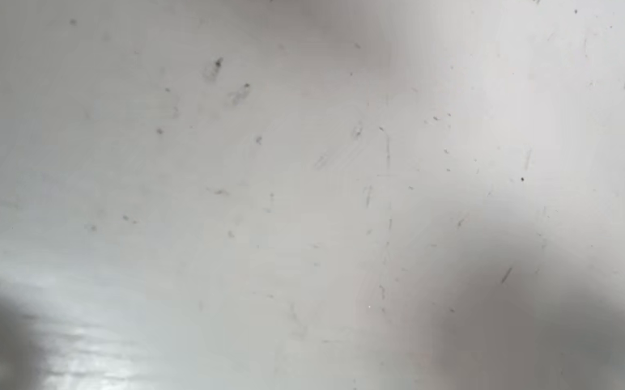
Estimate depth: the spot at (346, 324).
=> By my estimate, the spot at (346, 324) is 16.2cm from the camera.
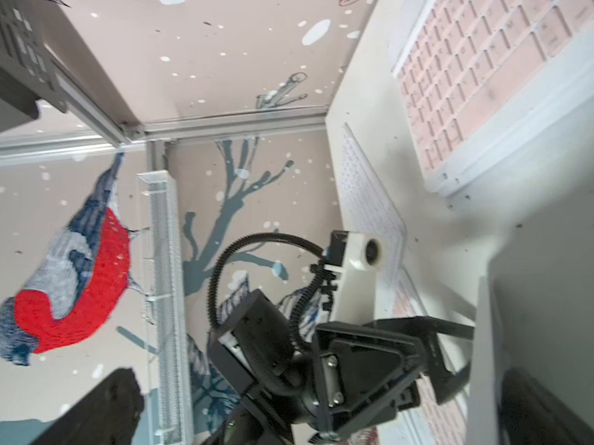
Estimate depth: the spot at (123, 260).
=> By my estimate, the spot at (123, 260) is 75.1cm from the camera.
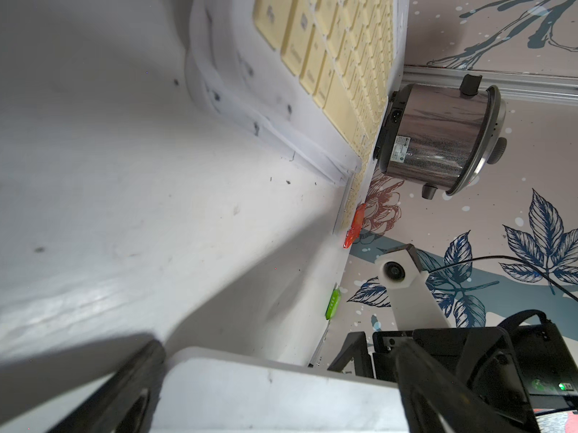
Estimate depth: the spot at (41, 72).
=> By my estimate, the spot at (41, 72) is 4.2cm from the camera.
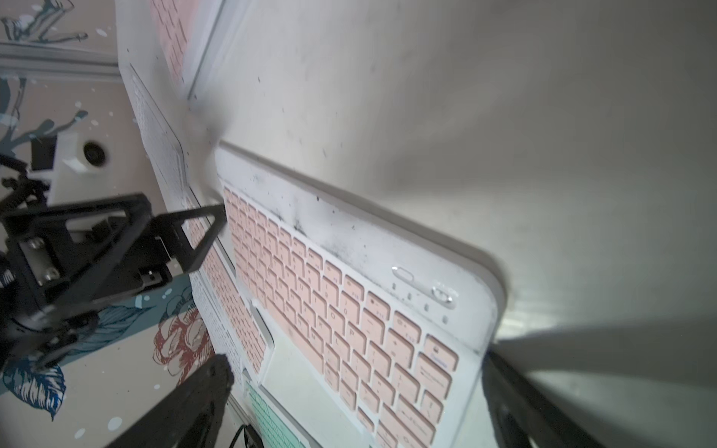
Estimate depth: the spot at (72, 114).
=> By my estimate, the spot at (72, 114) is 52.0cm from the camera.
